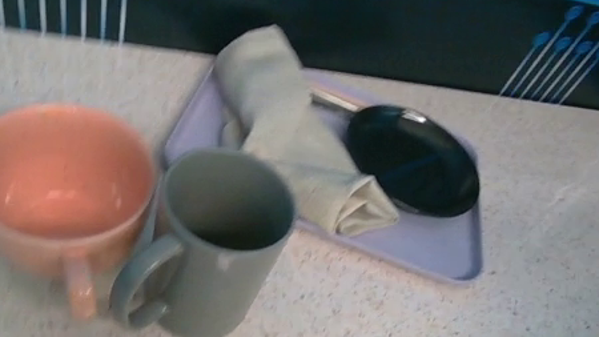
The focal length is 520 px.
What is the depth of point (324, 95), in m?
0.57
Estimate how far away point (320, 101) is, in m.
0.56
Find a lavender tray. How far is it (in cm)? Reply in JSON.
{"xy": [434, 247], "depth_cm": 48.7}
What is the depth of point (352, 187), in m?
0.42
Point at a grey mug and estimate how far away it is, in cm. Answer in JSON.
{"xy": [225, 220], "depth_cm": 34.6}
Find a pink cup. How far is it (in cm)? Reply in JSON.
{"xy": [56, 176], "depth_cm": 36.9}
